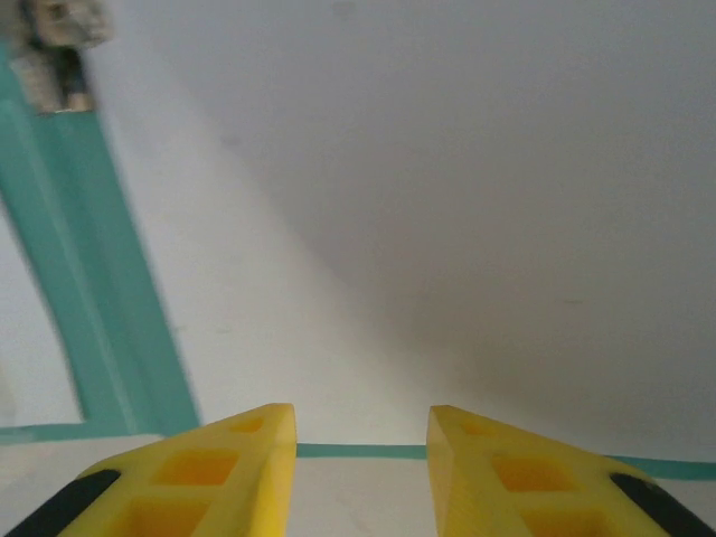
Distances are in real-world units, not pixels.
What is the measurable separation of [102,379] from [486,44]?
15.9 cm

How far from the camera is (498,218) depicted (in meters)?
0.091

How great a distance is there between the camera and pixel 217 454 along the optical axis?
7.1 centimetres

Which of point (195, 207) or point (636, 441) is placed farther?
point (195, 207)

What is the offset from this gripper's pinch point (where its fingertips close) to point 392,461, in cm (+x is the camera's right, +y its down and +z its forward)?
(0.9, 2.0, 2.8)

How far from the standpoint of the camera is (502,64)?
82mm

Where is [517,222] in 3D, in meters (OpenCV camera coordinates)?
(0.033, -0.010, 0.090)

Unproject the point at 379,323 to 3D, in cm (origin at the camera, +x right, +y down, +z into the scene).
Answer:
(0.6, 1.4, 11.0)

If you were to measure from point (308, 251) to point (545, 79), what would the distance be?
6.3 cm

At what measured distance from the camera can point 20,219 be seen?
14.8cm

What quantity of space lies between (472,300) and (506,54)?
0.050 meters

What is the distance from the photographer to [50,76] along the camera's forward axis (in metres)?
0.123

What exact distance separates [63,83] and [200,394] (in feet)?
0.324

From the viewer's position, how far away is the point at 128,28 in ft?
0.359

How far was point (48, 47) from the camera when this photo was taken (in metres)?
0.120

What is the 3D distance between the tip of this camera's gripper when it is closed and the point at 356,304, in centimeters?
3.0

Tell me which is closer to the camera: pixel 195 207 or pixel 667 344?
pixel 667 344

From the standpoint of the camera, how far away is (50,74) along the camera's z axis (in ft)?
0.403

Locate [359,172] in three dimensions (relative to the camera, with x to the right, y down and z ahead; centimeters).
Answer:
(0.1, -2.2, 9.9)

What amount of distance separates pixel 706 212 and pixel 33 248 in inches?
7.43

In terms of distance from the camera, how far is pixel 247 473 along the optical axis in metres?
0.063

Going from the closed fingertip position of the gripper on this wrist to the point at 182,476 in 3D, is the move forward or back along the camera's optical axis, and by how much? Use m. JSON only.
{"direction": "back", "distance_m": 0.023}

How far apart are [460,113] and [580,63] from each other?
22mm

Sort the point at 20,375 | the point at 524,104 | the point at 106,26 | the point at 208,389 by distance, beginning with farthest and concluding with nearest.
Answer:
the point at 20,375, the point at 208,389, the point at 106,26, the point at 524,104

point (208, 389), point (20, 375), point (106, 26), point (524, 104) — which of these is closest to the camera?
point (524, 104)

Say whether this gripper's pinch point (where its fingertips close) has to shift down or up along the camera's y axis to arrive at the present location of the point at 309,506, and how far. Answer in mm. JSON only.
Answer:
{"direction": "down", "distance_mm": 43}

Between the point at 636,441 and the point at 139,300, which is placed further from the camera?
the point at 139,300
